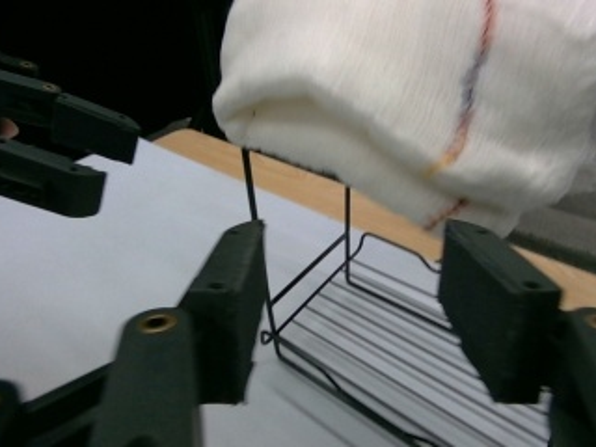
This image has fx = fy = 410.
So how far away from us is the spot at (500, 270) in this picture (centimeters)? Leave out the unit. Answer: 7.3
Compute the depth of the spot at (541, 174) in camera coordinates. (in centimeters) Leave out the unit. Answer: 11.4
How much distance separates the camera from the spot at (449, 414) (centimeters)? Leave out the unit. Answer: 29.1
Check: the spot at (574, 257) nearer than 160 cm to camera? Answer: yes
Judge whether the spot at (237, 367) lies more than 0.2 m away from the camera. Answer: no
